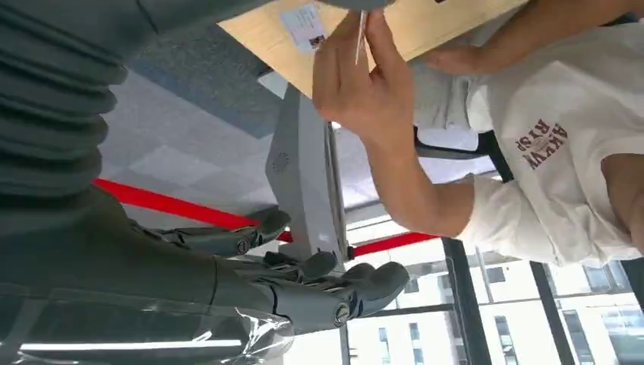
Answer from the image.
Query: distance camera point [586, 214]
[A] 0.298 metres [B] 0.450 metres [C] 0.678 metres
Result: B
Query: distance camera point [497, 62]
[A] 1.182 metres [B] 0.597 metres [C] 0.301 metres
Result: B
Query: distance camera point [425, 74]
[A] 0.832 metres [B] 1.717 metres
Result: A
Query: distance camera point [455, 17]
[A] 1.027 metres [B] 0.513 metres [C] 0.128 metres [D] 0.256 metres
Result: B
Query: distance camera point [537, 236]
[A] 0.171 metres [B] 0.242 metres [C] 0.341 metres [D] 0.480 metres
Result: D
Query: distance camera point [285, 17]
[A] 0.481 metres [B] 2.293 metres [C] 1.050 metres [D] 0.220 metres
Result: A
